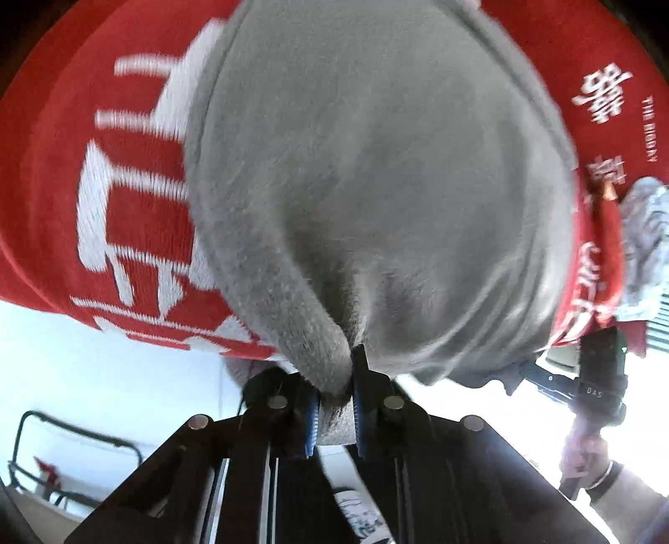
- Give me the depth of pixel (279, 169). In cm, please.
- 9.4 centimetres
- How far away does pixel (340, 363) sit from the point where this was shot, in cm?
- 10.4 centimetres
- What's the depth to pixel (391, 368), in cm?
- 17.6 centimetres
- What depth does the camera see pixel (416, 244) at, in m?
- 0.131 metres
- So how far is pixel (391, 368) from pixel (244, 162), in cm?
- 15.8 centimetres
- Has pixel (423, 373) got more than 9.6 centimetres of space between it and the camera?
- yes
